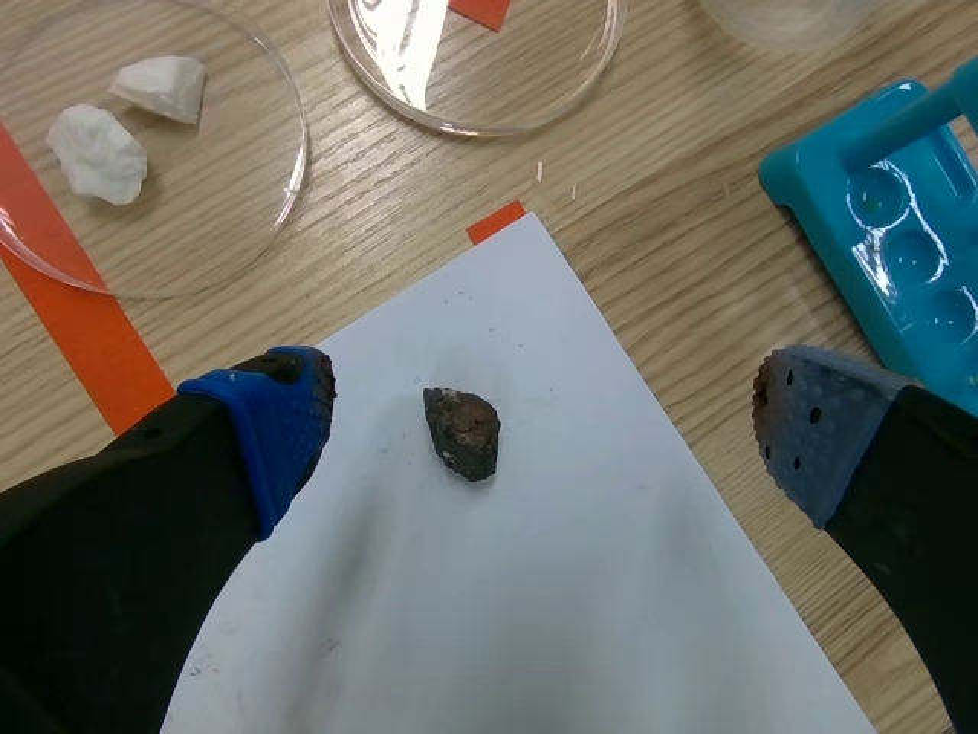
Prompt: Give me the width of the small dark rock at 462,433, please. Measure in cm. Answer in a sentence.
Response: The small dark rock at 462,433 is approximately 1.8 centimeters in width.

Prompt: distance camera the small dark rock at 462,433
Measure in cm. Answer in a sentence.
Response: From the lens, the small dark rock at 462,433 is about 15.8 centimeters away.

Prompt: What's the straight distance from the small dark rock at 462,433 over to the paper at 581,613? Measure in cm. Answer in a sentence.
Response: The paper at 581,613 lies at a distance from the small dark rock at 462,433 of about 6.8 centimeters.

